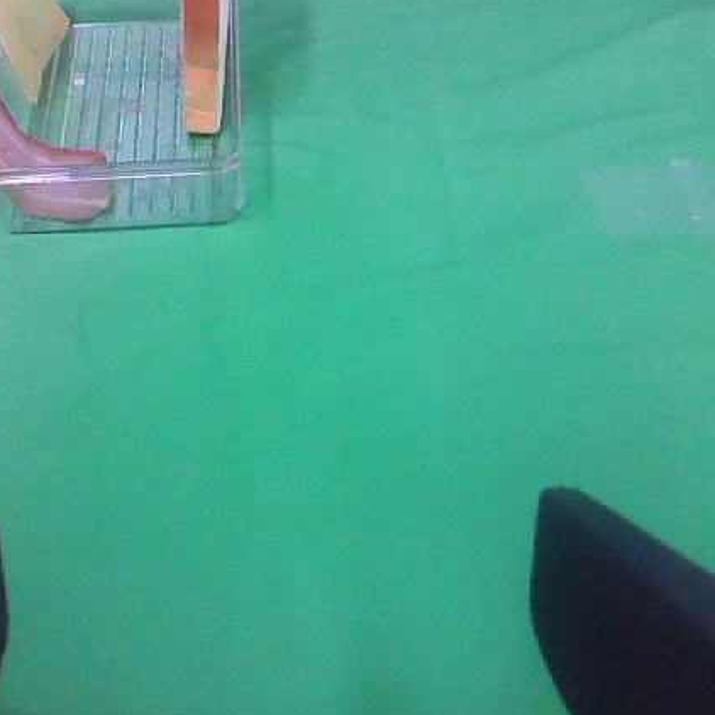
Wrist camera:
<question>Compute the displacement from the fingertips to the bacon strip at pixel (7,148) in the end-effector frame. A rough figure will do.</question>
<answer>11 centimeters to the left, then 1 centimeter up, then 32 centimeters forward</answer>
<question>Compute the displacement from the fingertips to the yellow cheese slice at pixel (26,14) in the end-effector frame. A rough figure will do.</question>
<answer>12 centimeters to the left, then 7 centimeters up, then 41 centimeters forward</answer>
